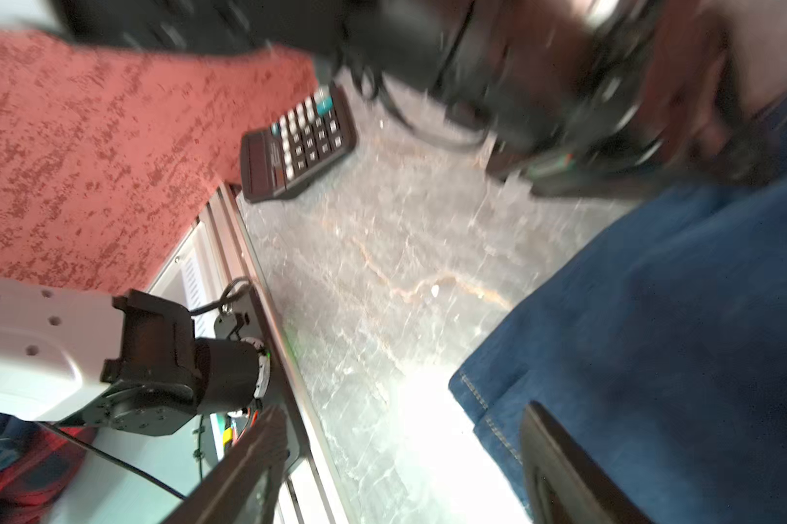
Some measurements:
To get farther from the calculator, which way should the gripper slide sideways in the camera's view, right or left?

right

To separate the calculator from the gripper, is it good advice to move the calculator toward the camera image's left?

yes

